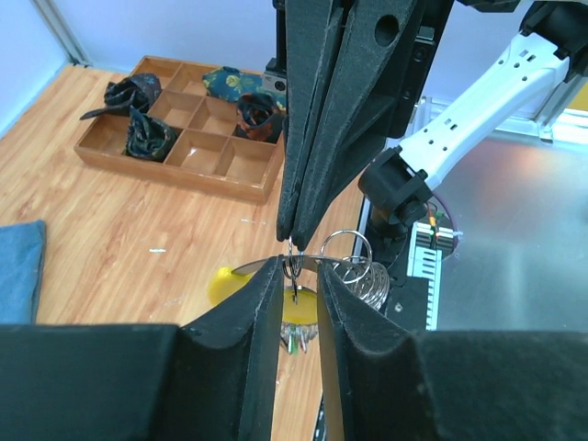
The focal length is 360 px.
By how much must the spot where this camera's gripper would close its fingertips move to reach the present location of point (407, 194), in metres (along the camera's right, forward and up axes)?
(0.130, 0.283, 0.054)

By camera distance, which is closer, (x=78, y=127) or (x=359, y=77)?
(x=359, y=77)

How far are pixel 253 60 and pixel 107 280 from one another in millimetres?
510

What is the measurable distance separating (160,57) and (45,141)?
278mm

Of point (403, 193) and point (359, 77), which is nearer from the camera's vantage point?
point (359, 77)

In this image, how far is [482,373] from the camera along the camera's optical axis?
0.03 meters

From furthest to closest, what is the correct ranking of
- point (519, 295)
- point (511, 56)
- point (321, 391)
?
point (519, 295) > point (321, 391) > point (511, 56)

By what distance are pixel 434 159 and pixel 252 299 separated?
38.3cm

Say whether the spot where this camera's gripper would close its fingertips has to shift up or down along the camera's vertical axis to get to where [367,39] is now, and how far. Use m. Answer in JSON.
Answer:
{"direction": "up", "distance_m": 0.081}

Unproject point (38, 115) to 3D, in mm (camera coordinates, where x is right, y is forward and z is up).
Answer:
(-535, 725, 222)

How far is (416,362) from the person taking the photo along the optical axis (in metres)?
0.03

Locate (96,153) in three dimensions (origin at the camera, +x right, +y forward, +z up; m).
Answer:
(-0.347, 0.606, 0.119)

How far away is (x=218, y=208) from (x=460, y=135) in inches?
14.94

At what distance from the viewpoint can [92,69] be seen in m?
0.80

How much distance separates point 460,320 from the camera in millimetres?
494

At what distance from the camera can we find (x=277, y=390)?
456mm

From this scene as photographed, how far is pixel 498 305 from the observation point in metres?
0.50

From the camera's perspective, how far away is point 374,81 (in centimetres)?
12.4

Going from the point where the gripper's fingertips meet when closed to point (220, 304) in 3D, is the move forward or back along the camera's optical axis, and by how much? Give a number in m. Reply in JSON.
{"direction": "back", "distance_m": 0.054}

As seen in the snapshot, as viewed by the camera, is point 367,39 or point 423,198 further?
point 423,198

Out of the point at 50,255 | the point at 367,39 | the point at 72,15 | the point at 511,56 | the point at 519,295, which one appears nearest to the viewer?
the point at 367,39

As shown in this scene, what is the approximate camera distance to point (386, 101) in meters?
0.16

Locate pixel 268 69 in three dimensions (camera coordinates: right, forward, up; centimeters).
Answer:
(-1.6, 18.5, 8.0)

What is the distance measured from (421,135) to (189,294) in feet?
1.26

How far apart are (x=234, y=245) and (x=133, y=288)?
161 millimetres

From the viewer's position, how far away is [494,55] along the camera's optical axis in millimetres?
632

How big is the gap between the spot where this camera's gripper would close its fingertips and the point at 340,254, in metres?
0.41
